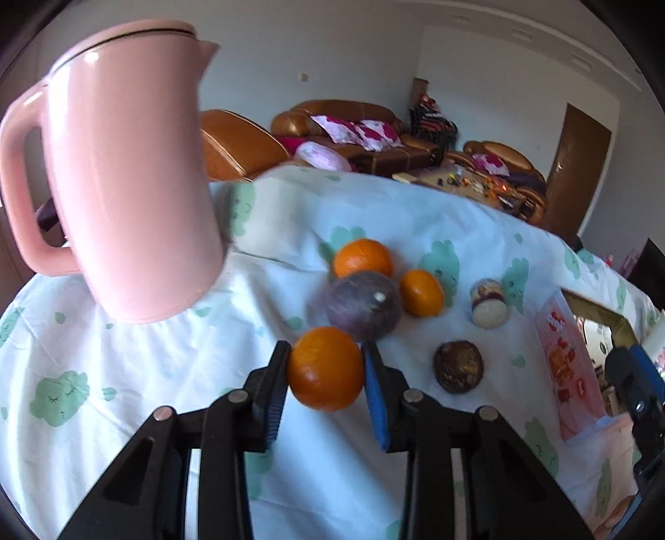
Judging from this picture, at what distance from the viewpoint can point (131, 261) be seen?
0.14 meters

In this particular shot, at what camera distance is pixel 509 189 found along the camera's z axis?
1.72 m

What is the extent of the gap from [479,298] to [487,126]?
4426 mm

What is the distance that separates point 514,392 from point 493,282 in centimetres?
10.0

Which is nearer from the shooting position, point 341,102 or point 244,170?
point 244,170

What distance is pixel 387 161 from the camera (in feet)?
7.04

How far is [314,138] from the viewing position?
1.95 m

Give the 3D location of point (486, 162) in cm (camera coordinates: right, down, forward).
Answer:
(216.7, -163.2, 261.8)

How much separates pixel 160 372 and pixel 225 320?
0.06m

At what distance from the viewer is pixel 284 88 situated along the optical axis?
195.2 centimetres

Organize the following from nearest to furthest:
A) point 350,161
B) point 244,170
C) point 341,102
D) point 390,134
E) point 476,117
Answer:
point 244,170 < point 350,161 < point 341,102 < point 390,134 < point 476,117

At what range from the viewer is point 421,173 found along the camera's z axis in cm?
166.5

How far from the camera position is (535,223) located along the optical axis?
7.643 ft

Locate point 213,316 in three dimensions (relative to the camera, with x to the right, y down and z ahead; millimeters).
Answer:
(-84, 24, 177)

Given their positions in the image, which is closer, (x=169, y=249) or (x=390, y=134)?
(x=169, y=249)

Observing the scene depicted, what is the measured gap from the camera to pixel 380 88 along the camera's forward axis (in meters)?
2.79

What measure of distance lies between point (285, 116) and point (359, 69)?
1433 millimetres

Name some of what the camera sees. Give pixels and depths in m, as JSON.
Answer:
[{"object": "tall pink kettle", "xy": [125, 174], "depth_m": 0.106}, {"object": "brown round fruit", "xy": [458, 366], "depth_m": 0.141}, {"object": "small cut roll", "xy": [489, 303], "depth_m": 0.180}, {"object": "dark purple fruit", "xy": [363, 305], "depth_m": 0.148}]
